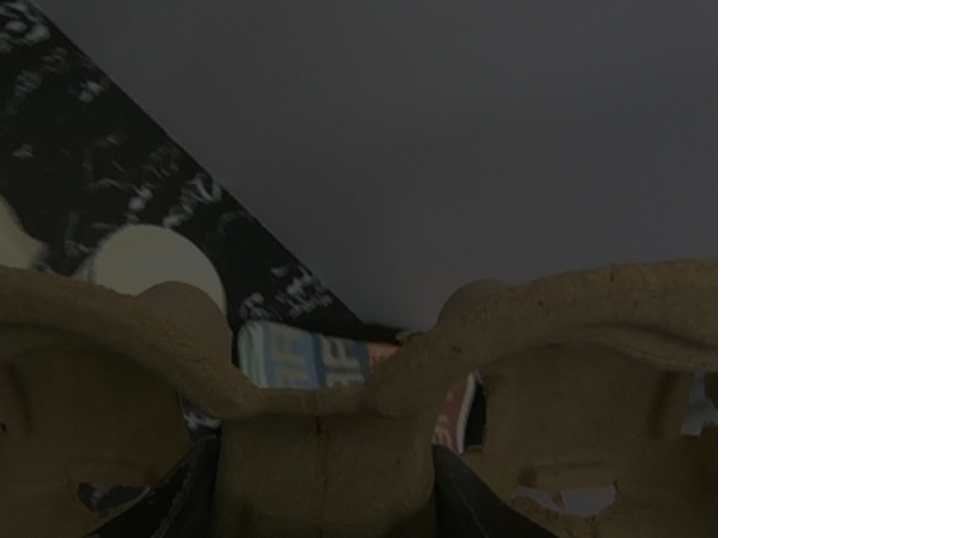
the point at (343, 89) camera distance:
656 millimetres
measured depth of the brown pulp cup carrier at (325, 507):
113 millimetres
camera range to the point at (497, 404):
151 millimetres
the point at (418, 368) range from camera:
108 millimetres
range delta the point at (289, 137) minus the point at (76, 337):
594 millimetres
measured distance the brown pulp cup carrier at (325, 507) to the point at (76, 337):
45 millimetres
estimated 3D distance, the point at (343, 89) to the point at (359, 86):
15 millimetres
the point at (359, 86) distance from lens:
648 millimetres
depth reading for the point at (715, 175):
589 millimetres
